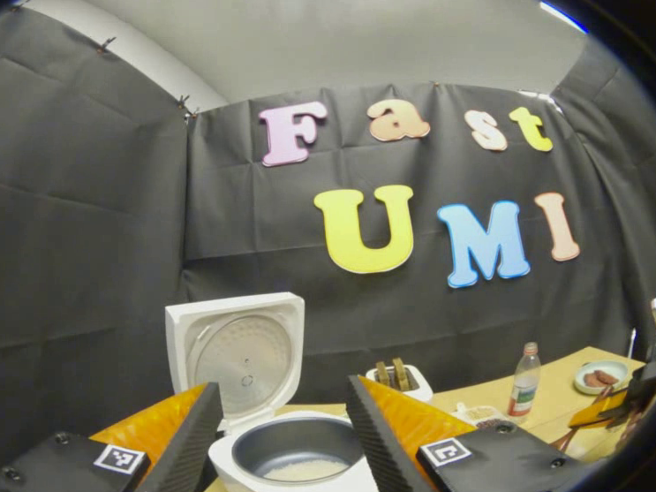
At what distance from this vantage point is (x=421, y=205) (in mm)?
971

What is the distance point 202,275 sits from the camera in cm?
97.0

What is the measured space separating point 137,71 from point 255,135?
0.675 meters

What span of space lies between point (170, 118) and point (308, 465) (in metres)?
1.502

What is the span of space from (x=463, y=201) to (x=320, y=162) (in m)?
0.564

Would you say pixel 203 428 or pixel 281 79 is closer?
pixel 203 428

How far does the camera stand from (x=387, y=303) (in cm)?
91.1

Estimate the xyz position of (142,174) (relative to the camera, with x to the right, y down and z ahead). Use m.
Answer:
(-0.664, -0.314, 0.843)

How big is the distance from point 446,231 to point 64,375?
1.276 metres

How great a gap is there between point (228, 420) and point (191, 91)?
2.776m

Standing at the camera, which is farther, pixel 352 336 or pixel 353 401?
pixel 352 336

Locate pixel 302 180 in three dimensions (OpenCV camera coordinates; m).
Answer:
(-0.090, -0.280, 1.034)

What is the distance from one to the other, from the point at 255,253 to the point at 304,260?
17.8 centimetres

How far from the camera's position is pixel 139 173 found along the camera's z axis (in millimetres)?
829

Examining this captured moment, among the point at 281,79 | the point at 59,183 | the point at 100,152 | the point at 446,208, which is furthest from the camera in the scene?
the point at 281,79

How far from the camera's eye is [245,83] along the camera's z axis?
7.855 feet

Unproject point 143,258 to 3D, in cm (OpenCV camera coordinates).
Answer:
(-61.3, 4.2, 79.8)

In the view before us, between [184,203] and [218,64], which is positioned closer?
[184,203]

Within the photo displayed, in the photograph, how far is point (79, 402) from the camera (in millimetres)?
409

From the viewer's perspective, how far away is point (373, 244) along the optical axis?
3.132ft

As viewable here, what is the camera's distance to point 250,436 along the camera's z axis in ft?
1.210

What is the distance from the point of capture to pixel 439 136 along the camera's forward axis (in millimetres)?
1020

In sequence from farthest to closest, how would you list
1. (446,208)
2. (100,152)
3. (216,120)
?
(216,120)
(446,208)
(100,152)
